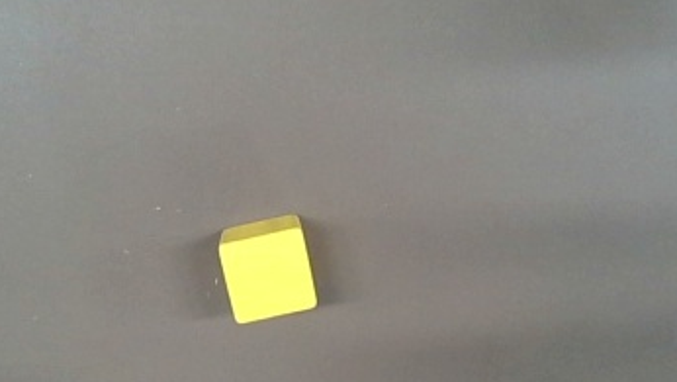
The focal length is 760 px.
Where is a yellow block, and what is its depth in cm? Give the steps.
Pixel: (263, 253)
Edge pixels: (226, 277), (308, 259)
Apparent size = √((308 − 226)² + (277 − 259)²) = 84 px
True size ≈ 4.9 cm
Depth = focal length × true size ÷ apparent size = 760 × 4.9 ÷ 84 = 44.3 cm
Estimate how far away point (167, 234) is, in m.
0.483
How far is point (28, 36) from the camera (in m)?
0.451
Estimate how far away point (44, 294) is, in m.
0.491
